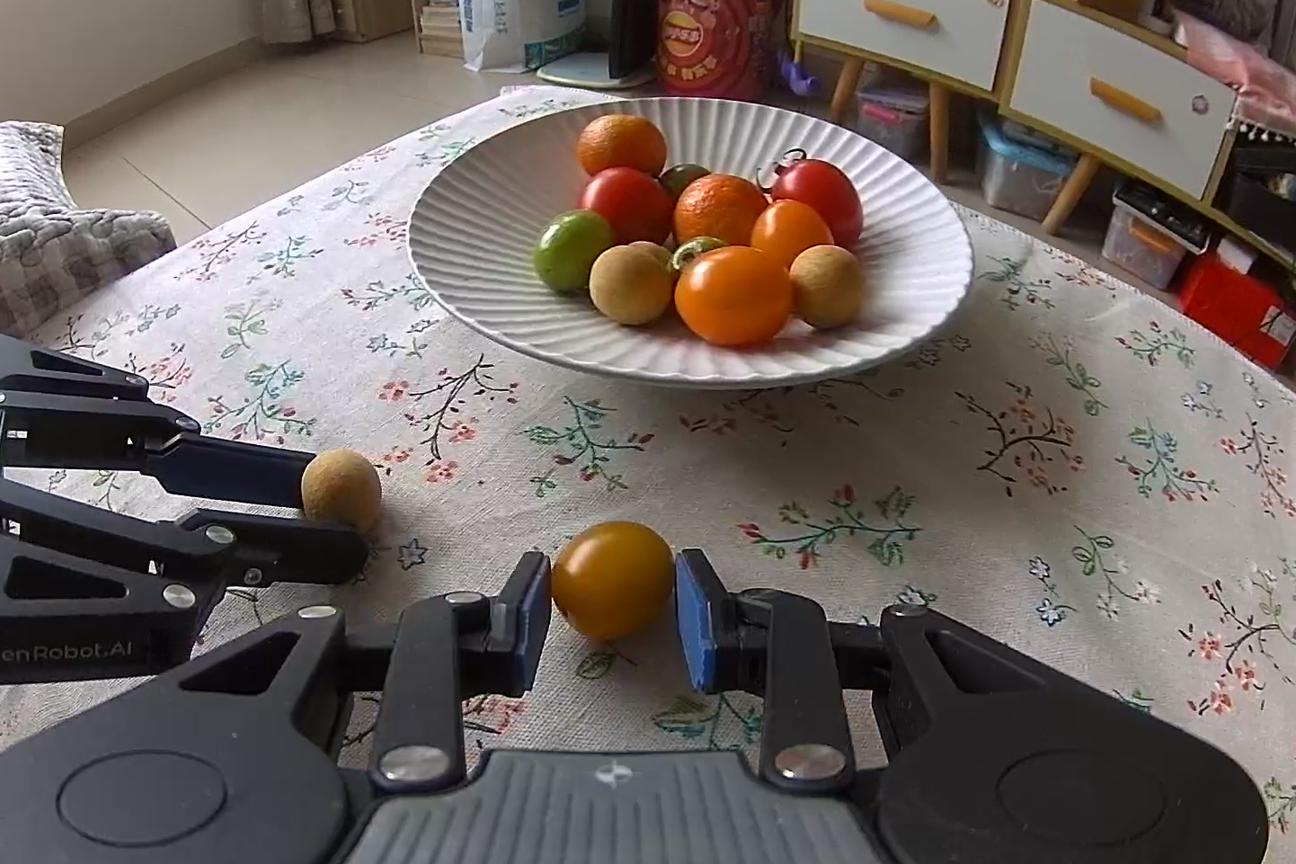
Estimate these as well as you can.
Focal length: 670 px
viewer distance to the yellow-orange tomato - 0.14 meters.
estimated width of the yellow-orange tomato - 0.03 meters.
